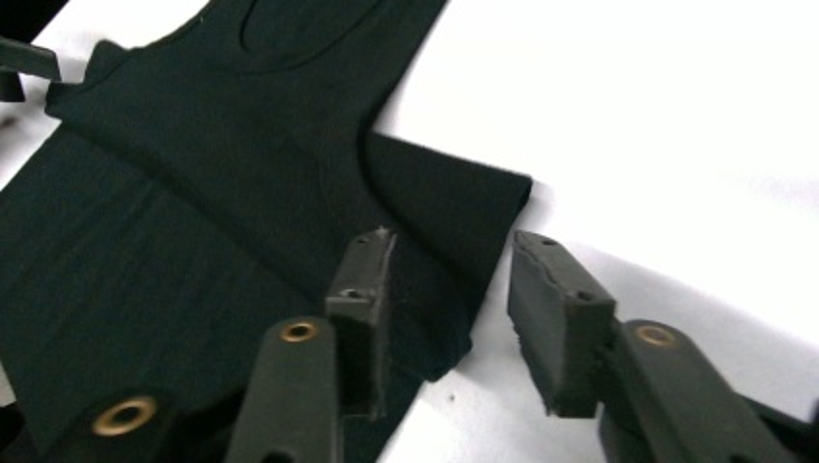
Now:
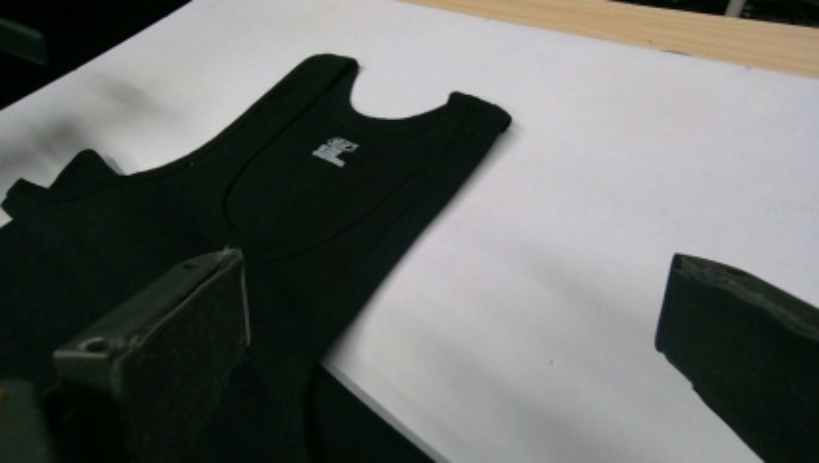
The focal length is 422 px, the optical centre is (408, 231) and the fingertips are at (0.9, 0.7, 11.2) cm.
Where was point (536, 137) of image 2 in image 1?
out of view
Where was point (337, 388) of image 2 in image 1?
[384, 143]
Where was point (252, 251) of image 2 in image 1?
[277, 64]
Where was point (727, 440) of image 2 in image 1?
out of view
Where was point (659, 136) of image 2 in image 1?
out of view
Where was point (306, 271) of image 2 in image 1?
[335, 60]
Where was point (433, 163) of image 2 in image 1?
out of view
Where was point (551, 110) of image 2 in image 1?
out of view
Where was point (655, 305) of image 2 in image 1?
out of view
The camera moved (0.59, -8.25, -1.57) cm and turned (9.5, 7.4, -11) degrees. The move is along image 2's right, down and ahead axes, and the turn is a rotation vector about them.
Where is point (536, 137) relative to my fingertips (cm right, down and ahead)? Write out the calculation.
Match in image 1: out of view, so can't triangulate
Depth by eye ≈ 26.9 cm
Right of the camera = (x - centre x) · depth / focal length = (536 - 408) · 26.9 / 422 = 8.2 cm
Down from the camera = (y - centre y) · depth / focal length = (137 - 231) · 26.9 / 422 = -6.0 cm
Offset = (right, down, depth) - fingertips = (8.2, -6.0, 26.9) - (0.9, 0.7, 11.2) = (7.3, -6.7, 15.7) cm
Is that point where the fingertips would close? no
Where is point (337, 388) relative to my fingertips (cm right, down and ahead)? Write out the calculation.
Match in image 1: (384, 143)
Lens distortion: small
With the camera's turn undone = (384, 143) rotated by (-9.5, -7.4, 11) degrees = (340, 205)
Parallax in y = 205 - 388 = -183 px
Pixels from centre = 205 - 231 = -26 px
Depth = (focal length · move down - pixels from centre · move ahead) / parallax = (422 · (-8.25) - (-26) · (-1.57)) / (-183) = (-3481.5 - 40.82) / (-183) = -3522.32 / (-183) = 19.2 cm
Right of the camera = (x - centre x) · depth / focal length = (337 - 408) · 19.2 / 422 = -3.2 cm
Down from the camera = (y - centre y) · depth / focal length = (388 - 231) · 19.2 / 422 = 7.1 cm
Offset = (right, down, depth) - fingertips = (-3.2, 7.1, 19.2) - (0.9, 0.7, 11.2) = (-4.1, 6.4, 8.0) cm
Is that point where the fingertips would close? no
